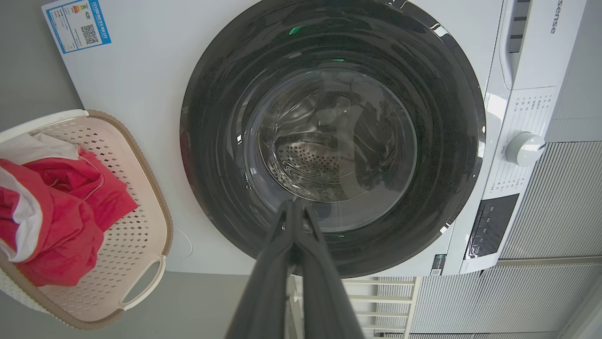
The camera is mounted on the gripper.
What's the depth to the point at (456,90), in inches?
11.1 inches
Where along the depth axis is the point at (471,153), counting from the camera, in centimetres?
30.9 centimetres
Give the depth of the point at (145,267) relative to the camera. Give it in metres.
0.390 metres
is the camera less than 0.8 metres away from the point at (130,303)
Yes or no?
yes
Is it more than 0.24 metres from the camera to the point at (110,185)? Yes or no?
yes
